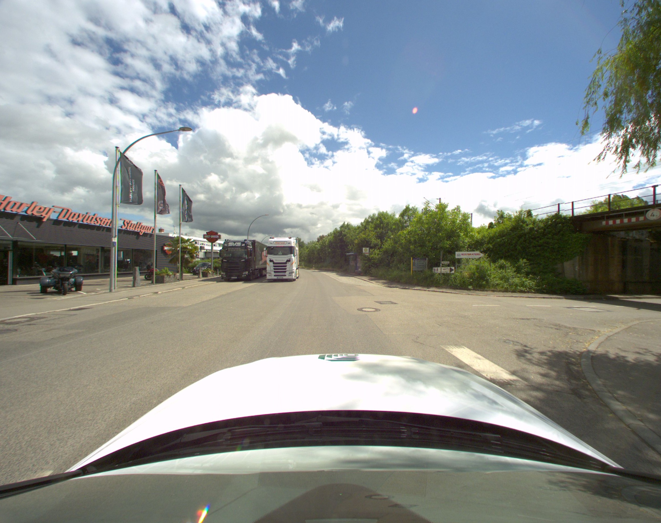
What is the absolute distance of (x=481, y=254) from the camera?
695 inches

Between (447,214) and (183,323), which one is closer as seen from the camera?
(183,323)

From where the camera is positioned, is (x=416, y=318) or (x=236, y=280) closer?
(x=416, y=318)

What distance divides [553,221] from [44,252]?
4232 centimetres

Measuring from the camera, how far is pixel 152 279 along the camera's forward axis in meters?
21.9

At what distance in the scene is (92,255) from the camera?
22259 mm

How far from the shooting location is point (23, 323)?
258 inches

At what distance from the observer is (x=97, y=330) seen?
582 centimetres

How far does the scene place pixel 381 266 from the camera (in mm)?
27926

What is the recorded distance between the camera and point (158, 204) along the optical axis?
18020 millimetres

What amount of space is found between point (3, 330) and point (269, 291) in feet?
29.6

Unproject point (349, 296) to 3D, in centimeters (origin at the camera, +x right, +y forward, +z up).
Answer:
(66, 1153, -169)

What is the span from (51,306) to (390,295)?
13535 millimetres

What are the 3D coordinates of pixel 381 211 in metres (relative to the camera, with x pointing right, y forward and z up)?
(6.39, 34.37, 6.64)

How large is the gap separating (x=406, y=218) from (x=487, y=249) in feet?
26.6

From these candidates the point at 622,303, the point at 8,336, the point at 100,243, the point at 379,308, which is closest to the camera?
the point at 8,336

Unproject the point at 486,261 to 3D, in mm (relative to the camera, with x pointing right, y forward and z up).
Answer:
(12298, 20092, -130)

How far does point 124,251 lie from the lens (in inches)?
1178

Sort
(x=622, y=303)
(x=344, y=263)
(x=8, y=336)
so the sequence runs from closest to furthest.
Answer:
1. (x=8, y=336)
2. (x=622, y=303)
3. (x=344, y=263)

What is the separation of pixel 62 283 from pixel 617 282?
3441 cm

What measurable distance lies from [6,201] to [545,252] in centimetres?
3563

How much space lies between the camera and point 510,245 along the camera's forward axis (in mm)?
19969
